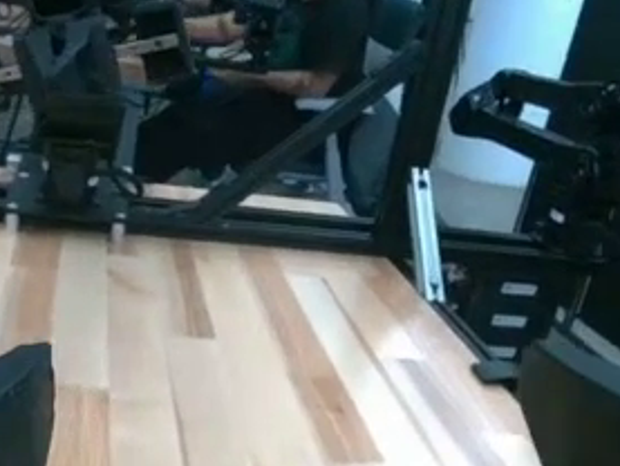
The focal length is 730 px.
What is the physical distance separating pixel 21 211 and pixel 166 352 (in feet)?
0.898

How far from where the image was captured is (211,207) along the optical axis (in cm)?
78.8

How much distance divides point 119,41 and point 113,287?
0.702 feet

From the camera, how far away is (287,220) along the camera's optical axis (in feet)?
2.812

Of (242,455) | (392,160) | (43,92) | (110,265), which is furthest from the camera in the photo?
(392,160)

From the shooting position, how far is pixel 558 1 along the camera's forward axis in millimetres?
3546

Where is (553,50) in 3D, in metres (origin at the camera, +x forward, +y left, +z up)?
(3.577, -1.135, 0.858)

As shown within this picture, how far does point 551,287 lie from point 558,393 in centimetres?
86.0

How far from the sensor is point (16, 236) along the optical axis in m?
0.693

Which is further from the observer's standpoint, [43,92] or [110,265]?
[110,265]

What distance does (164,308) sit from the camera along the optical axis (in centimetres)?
61.8

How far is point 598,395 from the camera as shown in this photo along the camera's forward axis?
93 millimetres

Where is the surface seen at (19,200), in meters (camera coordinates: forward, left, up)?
(0.726, 0.303, 0.034)

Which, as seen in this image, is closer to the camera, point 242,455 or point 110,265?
point 242,455

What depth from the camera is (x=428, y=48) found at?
2.552 ft

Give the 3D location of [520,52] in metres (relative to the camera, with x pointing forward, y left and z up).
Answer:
(3.741, -1.026, 0.890)

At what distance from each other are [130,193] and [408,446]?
1.426 ft

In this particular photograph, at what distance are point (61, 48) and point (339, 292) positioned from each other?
35.3 cm

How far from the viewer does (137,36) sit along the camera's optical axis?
1.859 ft

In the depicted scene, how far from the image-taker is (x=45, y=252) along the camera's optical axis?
26.49 inches

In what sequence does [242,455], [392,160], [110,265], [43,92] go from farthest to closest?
[392,160], [110,265], [43,92], [242,455]

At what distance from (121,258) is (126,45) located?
0.223 metres

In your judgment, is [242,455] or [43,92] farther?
[43,92]
